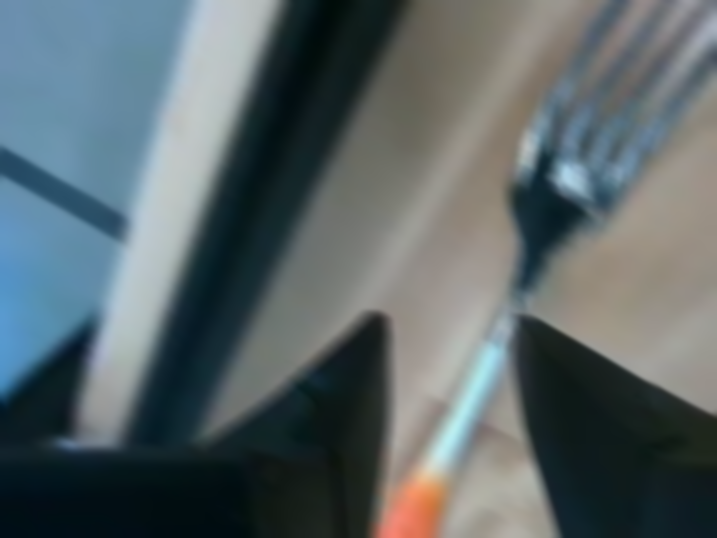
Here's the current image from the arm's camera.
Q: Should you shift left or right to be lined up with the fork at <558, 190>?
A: right
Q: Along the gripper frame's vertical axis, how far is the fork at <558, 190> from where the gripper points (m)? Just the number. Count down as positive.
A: -0.024
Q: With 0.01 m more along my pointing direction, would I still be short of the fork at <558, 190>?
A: Yes.
